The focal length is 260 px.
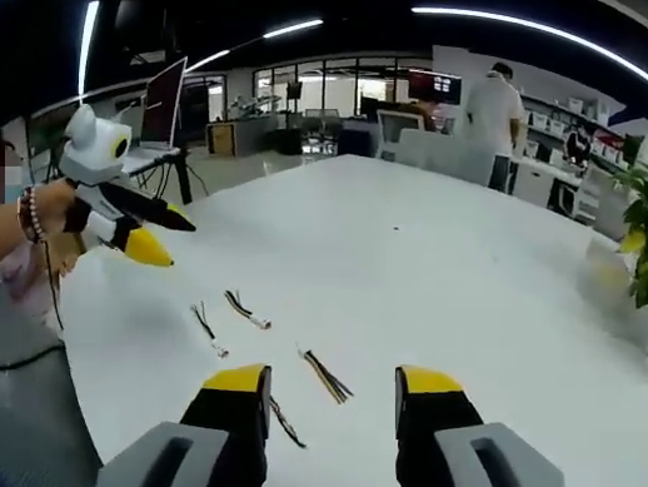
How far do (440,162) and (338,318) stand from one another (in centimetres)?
96.1

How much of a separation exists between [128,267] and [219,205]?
0.29 metres

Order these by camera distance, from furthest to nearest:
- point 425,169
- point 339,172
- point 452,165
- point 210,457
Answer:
point 425,169 → point 452,165 → point 339,172 → point 210,457

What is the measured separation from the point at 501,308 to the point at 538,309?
3.12 inches

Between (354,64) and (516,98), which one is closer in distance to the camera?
(516,98)

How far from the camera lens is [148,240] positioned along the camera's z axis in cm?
20.1

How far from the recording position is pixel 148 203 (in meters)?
0.26

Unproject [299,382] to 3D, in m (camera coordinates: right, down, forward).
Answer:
(-0.024, 0.136, 0.235)

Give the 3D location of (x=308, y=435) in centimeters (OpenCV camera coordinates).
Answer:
(-1.4, 16.5, 18.5)

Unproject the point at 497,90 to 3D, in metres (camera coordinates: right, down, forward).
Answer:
(1.580, -1.428, 1.748)

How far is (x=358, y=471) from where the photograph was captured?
154mm

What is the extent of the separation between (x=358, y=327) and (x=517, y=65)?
5.98 m

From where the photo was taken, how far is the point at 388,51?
435.8 centimetres

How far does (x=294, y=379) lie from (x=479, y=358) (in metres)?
0.21

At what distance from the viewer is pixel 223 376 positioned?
3.55 inches

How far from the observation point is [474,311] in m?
0.32

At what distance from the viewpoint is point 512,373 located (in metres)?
0.22

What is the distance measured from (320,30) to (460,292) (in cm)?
638.4

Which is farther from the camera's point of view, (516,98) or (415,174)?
(516,98)

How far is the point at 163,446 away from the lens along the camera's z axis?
0.05 metres

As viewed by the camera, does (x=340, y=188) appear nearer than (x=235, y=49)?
Yes

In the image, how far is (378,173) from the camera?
919 millimetres

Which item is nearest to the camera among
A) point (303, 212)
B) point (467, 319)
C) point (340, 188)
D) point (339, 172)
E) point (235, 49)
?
point (467, 319)
